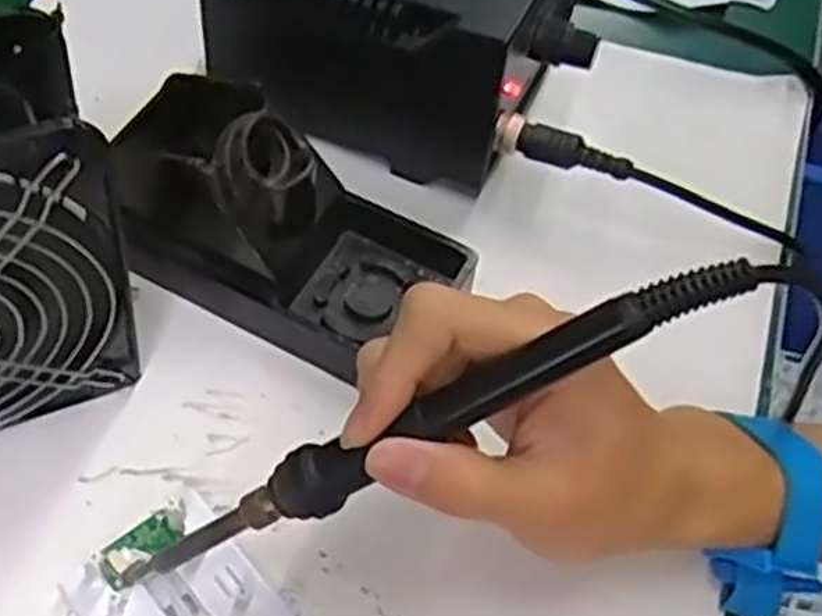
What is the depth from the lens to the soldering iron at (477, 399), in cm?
27.8
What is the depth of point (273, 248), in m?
0.347
